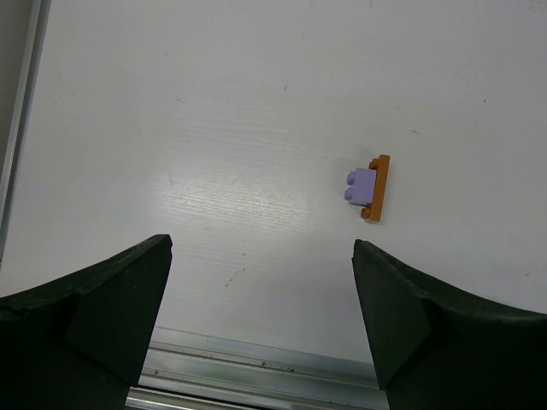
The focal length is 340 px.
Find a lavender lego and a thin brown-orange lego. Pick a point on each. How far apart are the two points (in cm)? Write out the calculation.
Lavender lego: pixel (359, 184), depth ≈ 31.5 cm
Thin brown-orange lego: pixel (376, 189), depth ≈ 31.3 cm
Gap in the image plane ≈ 1.6 cm
Depth gap = 31.5 - 31.3 = 0.2 cm
Total distance = √(gap in the image plane² + depth gap²) = √(1.6² + 0.2²) = 1.6 cm
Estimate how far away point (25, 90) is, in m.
0.396
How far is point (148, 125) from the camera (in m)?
0.369
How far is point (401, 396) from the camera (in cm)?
9.3
